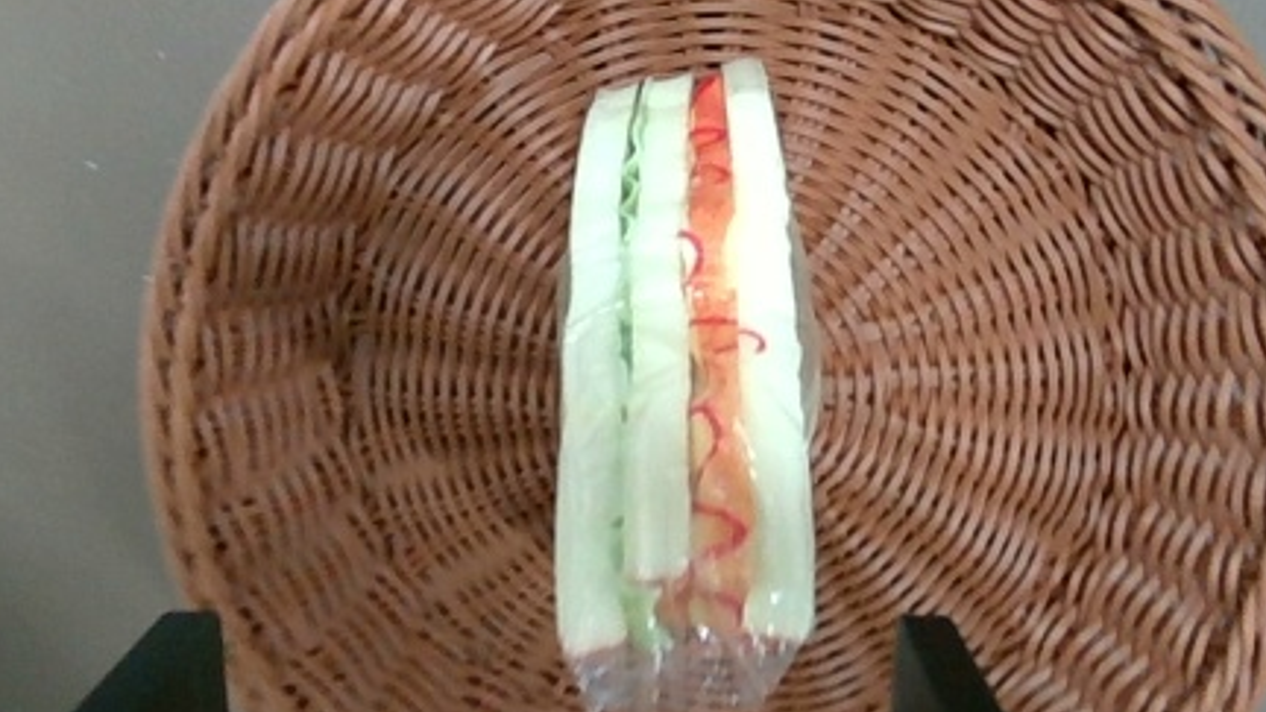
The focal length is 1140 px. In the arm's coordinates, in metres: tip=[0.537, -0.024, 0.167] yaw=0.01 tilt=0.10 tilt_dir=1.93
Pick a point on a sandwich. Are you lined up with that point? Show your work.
Sandwich: at (687, 394)
Spot straight below the gripper: (596, 529)
Gap right in the image ≈ 0.016 m
Gap up in the image ≈ 0.023 m
Image right, in the arm's axes = (cos(yaw), sin(yaw)) = (cos(0.01), sin(0.01)) = (1.000, 0.010)
Image up, in the arm's axes = (-sin(yaw), cos(yaw)) = (-0.010, 1.000)
Move = gap right × image right + gap up × image up = 0.016 × (1.000, 0.010) + 0.023 × (-0.010, 1.000) = (0.016, 0.023) m
New position = tip + move = (0.537, -0.024) + (0.016, 0.023) = (0.553, -0.001) m
Distance to move = √(0.016² + 0.023²) = 0.028 m
Lined up (within 0.02 m)? 0.028 ≥ 0.02, so no
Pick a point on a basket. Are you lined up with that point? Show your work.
Basket: at (1041, 282)
Spot straight below the gripper: (596, 529)
Gap right in the image ≈ 0.113 m
Gap up in the image ≈ 0.037 m
Image right, in the arm's axes = (cos(yaw), sin(yaw)) = (cos(0.01), sin(0.01)) = (1.000, 0.010)
Image up, in the arm's axes = (-sin(yaw), cos(yaw)) = (-0.010, 1.000)
Move = gap right × image right + gap up × image up = 0.113 × (1.000, 0.010) + 0.037 × (-0.010, 1.000) = (0.113, 0.038) m
New position = tip + move = (0.537, -0.024) + (0.113, 0.038) = (0.650, 0.014) m
Distance to move = √(0.113² + 0.038²) = 0.119 m
Lined up (within 0.02 m)? 0.119 ≥ 0.02, so no
